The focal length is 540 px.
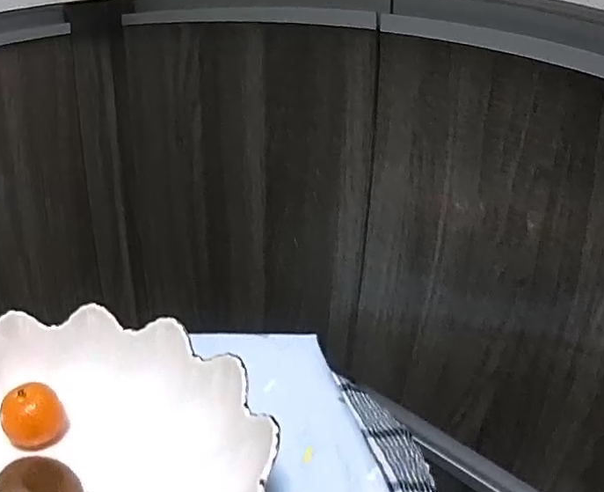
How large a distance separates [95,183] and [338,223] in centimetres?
36.1

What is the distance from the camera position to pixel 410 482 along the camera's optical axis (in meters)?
0.327

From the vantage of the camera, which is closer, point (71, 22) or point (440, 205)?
point (440, 205)

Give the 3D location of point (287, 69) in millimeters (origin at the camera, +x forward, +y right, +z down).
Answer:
(435, -8, -148)

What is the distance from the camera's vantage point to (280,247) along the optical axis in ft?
1.665

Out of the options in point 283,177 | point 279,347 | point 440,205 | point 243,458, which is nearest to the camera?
point 243,458

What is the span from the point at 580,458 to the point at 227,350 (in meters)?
0.298

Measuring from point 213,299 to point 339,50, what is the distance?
0.329 m

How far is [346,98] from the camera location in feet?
1.332

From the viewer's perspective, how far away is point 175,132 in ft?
1.850

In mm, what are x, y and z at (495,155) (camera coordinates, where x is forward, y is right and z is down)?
(338, 127, -63)

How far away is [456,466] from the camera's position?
0.425m

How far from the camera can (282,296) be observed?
0.524m

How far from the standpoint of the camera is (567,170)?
30.6 cm

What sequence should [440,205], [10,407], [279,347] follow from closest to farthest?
1. [10,407]
2. [440,205]
3. [279,347]

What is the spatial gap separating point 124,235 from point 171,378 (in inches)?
16.15

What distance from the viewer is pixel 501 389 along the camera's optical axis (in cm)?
37.9

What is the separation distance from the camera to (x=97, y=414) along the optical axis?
346 mm

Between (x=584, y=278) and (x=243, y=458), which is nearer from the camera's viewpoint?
(x=243, y=458)

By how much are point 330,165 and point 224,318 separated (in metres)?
0.250

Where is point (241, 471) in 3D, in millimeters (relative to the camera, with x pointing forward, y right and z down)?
(278, -32, 123)

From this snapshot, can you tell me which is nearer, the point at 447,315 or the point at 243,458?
the point at 243,458

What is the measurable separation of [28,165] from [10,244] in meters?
0.099
